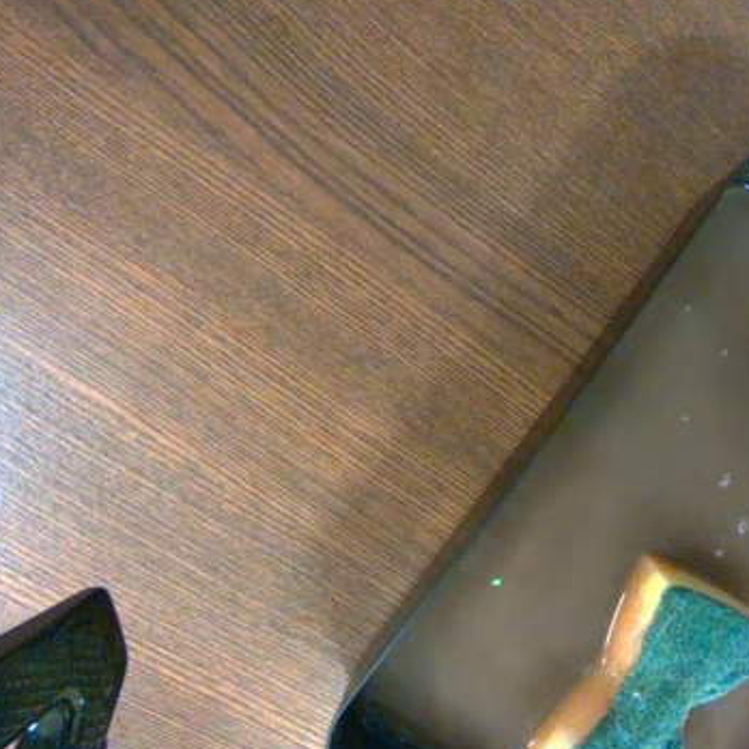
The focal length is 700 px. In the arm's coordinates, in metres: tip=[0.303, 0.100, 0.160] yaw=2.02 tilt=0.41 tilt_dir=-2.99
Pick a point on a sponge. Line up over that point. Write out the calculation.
Sponge: pixel (691, 642)
Going straight down, the gripper lands at: (411, 436)
Gap right in the picture ≈ 0.100 m
Gap up in the picture ≈ -0.073 m
Picture right, in the arm's axes = (cos(yaw), sin(yaw)) = (cos(2.02), sin(2.02)) = (-0.434, 0.901)
Picture up, in the arm's axes = (-sin(yaw), cos(yaw)) = (-0.901, -0.434)
Move = gap right × picture right + gap up × picture up = 0.100 × (-0.434, 0.901) + (-0.073) × (-0.901, -0.434) = (0.022, 0.122) m
New position = tip + move = (0.303, 0.100) + (0.022, 0.122) = (0.325, 0.222) m
Length of the move = √(0.022² + 0.122²) = 0.124 m
Already lined up (within 0.02 m)? 0.124 ≥ 0.02, so no
